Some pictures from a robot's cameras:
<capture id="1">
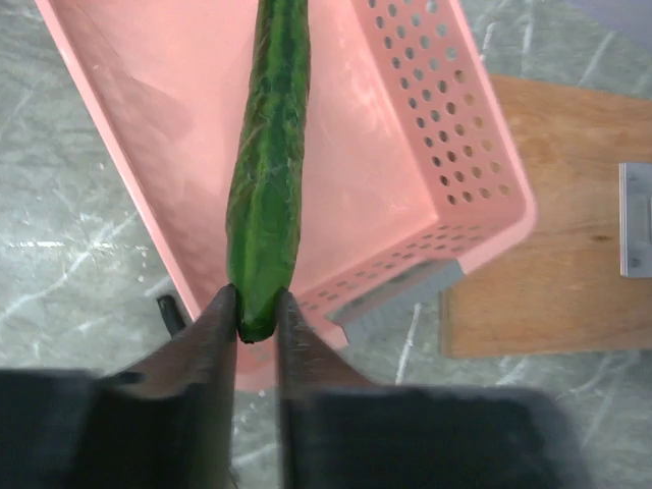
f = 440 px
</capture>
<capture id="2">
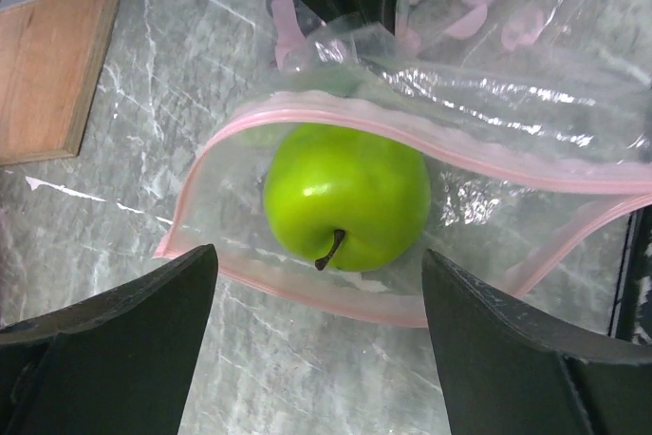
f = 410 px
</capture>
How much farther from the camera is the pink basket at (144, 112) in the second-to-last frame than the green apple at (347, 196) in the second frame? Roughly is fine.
4 inches.
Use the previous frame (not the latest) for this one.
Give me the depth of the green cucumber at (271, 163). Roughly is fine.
6 inches.
